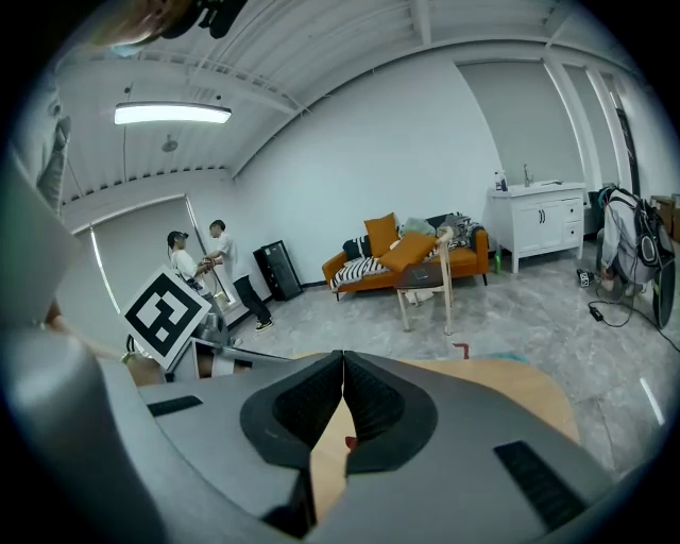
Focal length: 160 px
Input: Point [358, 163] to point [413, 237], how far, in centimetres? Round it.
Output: 120 centimetres
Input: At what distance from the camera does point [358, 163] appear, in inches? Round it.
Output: 71 inches
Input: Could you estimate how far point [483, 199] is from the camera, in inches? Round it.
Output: 54 inches
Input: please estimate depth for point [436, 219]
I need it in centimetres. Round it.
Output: 167 centimetres
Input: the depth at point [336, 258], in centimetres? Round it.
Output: 208 centimetres
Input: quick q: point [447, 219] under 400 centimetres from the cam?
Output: yes
